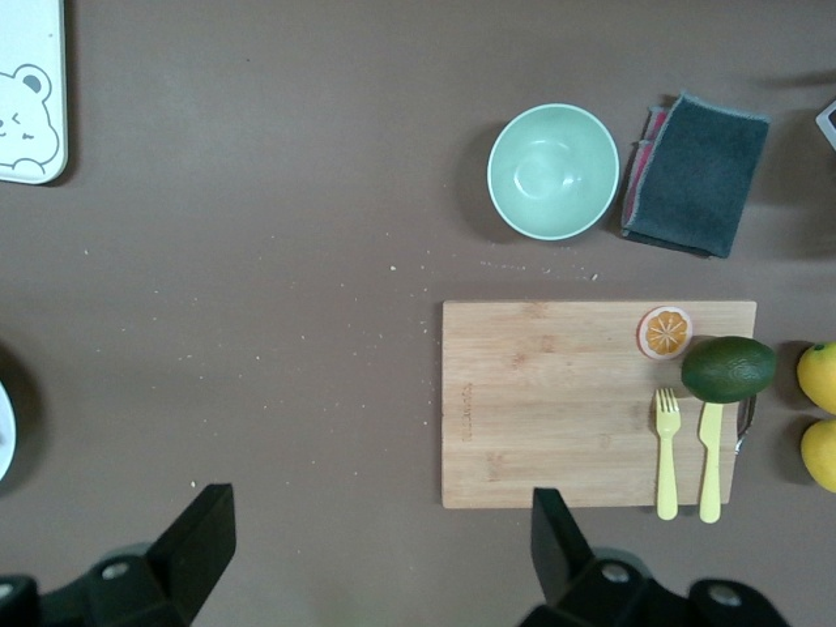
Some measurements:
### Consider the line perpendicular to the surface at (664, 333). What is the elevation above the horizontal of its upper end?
89 degrees

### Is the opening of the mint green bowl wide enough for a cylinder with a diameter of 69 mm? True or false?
true

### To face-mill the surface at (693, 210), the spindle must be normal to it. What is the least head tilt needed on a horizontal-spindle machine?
85 degrees

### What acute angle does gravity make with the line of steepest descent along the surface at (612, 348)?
90 degrees

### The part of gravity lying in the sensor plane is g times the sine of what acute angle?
12 degrees

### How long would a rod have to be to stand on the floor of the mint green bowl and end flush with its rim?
37 mm

